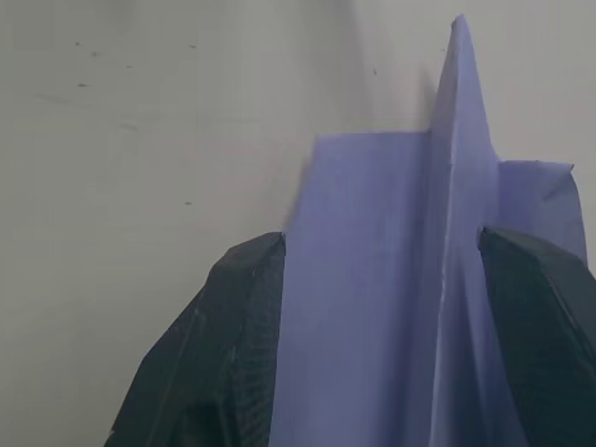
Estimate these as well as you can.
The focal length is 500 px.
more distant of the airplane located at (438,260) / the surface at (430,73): surface at (430,73)
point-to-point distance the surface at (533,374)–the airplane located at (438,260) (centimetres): 4.1
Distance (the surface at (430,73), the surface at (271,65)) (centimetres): 6.1
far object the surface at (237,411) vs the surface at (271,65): surface at (271,65)
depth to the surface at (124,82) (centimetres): 11.9
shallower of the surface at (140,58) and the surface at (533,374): surface at (533,374)
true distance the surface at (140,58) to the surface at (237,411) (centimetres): 9.1
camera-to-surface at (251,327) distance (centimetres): 7.3
